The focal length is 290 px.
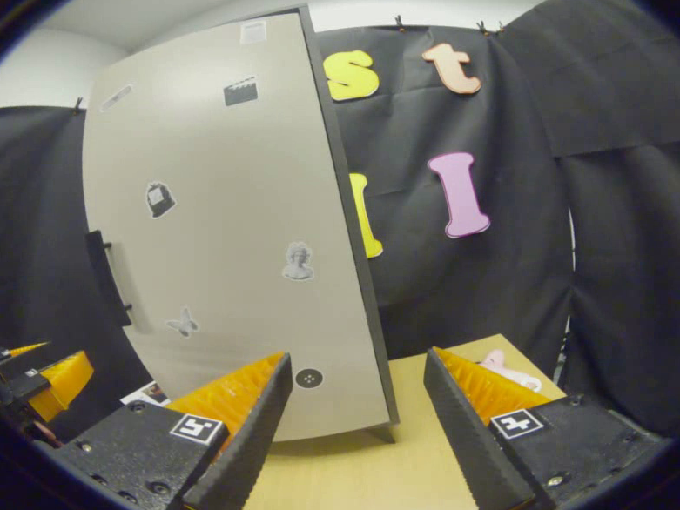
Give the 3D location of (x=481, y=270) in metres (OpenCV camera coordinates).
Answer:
(0.523, 0.067, 0.947)

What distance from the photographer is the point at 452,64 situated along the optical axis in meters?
0.859

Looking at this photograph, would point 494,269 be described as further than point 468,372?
Yes

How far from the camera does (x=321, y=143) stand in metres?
0.327

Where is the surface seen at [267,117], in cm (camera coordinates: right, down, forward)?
(-9.6, -20.2, 31.5)

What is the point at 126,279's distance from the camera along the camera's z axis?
352 mm

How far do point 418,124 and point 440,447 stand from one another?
44.80 inches

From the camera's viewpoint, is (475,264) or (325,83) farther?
(475,264)

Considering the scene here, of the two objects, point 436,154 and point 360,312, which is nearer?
point 360,312

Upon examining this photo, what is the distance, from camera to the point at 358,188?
96.7 centimetres

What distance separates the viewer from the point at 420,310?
3.232 feet

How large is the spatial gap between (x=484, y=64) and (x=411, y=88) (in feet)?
1.338

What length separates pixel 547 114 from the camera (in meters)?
0.760

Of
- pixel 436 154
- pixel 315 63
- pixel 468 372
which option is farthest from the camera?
pixel 436 154

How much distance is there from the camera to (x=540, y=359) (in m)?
0.988

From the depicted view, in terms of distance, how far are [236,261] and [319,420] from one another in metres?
0.350

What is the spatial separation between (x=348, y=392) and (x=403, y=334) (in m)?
0.641

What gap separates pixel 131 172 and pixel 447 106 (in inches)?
42.10

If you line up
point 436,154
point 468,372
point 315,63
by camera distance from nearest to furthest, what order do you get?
point 468,372, point 315,63, point 436,154

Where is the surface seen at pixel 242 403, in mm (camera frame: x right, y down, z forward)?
(-41, 69, 96)

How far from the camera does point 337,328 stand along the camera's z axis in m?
0.378

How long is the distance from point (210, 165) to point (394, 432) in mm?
716

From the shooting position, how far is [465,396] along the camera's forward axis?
0.299 ft
